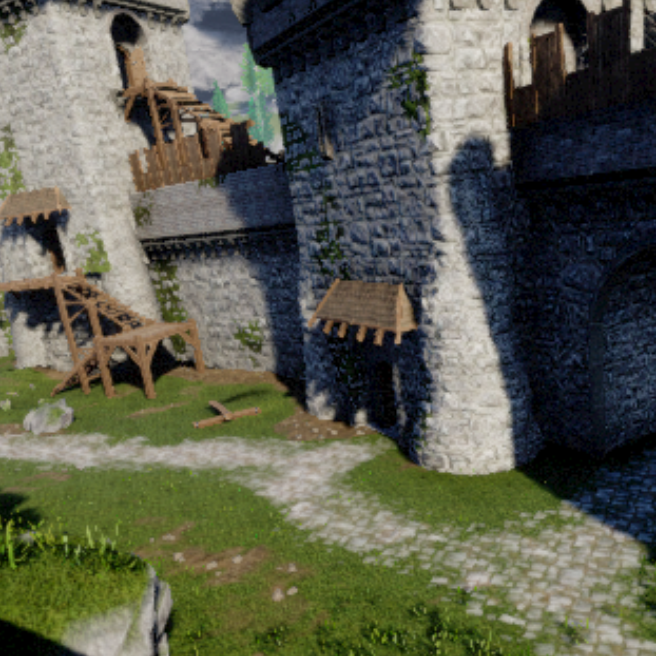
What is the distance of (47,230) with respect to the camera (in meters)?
42.6

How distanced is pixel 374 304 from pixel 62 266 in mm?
27373

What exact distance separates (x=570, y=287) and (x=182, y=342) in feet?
87.1

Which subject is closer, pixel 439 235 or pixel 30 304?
pixel 439 235

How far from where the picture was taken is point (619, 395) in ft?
67.5

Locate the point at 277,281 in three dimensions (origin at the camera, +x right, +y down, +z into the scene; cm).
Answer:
(-239, -209, 3353)

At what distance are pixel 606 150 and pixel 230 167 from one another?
2059 centimetres

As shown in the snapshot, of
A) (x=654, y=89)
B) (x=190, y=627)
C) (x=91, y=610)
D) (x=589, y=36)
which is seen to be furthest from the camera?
(x=589, y=36)

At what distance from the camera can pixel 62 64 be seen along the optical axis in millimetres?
37718

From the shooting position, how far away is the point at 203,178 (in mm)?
36049

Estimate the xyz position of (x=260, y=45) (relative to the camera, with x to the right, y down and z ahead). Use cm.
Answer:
(-239, -1016, 2629)

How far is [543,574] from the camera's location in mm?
14553

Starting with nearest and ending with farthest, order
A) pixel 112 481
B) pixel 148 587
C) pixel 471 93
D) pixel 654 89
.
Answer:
1. pixel 148 587
2. pixel 654 89
3. pixel 471 93
4. pixel 112 481

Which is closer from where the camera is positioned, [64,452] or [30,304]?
[64,452]

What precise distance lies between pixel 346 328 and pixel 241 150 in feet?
43.1

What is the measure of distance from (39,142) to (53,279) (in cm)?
764

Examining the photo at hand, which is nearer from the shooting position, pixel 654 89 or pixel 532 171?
pixel 654 89

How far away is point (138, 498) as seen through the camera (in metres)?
22.6

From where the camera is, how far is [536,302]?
21.6 metres

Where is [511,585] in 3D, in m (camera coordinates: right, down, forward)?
(4.12, 5.78, 14.34)

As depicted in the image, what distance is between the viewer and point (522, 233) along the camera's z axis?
21175 millimetres

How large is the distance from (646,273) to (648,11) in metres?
8.97

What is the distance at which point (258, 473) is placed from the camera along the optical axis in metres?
23.2
